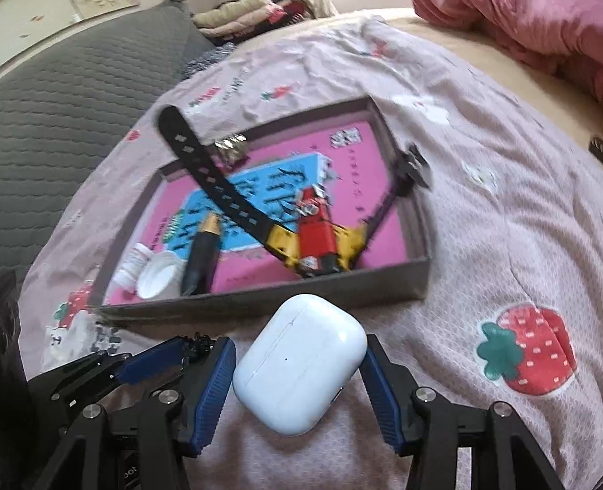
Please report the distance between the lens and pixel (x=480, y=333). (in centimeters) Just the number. 12.5
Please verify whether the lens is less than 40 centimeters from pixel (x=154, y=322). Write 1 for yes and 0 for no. 1
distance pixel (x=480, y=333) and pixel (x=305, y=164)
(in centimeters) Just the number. 21.5
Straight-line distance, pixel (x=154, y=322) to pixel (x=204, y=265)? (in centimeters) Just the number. 7.2
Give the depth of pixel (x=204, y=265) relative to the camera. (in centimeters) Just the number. 19.9
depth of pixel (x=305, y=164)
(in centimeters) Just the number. 26.8
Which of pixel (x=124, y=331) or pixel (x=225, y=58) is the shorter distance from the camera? pixel (x=124, y=331)
